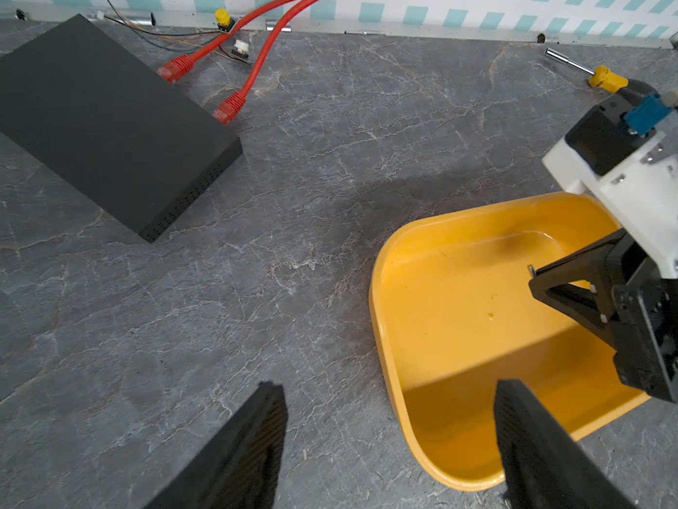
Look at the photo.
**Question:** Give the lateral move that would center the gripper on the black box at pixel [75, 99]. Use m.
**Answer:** Left: 0.23 m

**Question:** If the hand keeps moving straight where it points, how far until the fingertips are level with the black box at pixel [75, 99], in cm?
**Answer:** 19 cm

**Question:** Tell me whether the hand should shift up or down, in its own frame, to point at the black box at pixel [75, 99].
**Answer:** Up

